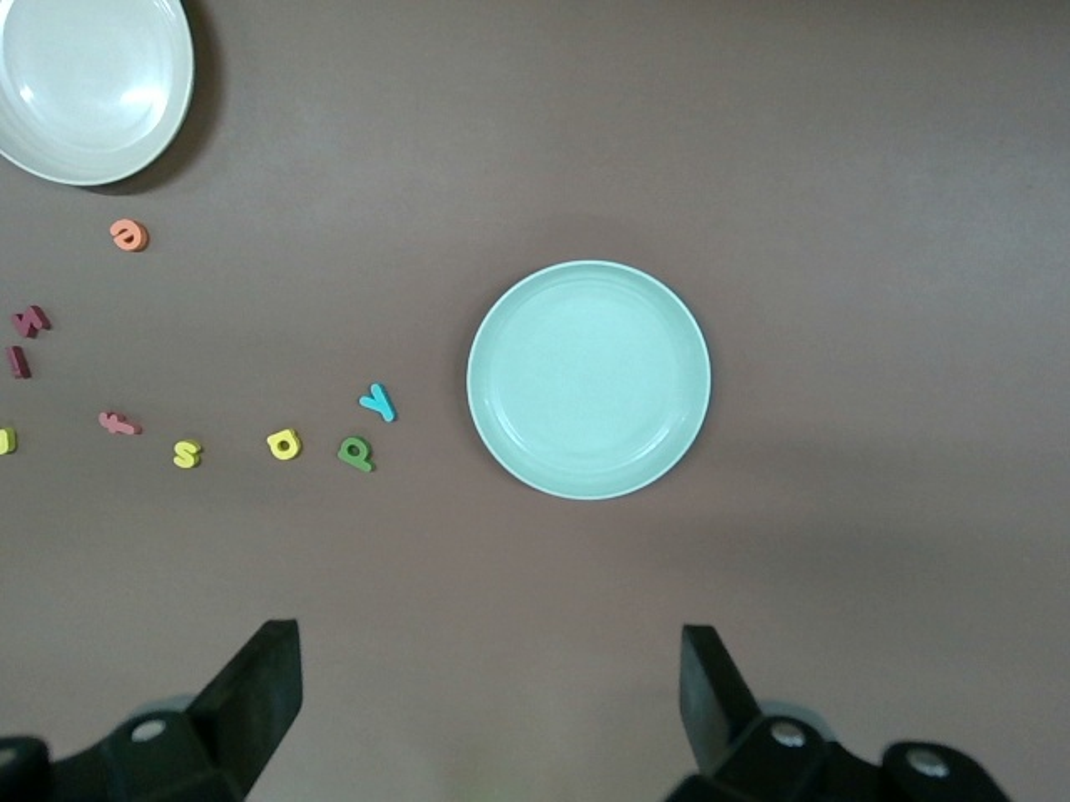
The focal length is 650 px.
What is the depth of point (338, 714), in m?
0.64
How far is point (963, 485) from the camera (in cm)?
55.6
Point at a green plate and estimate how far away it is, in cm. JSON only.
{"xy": [587, 381], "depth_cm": 55.1}
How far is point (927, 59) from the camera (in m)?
0.49
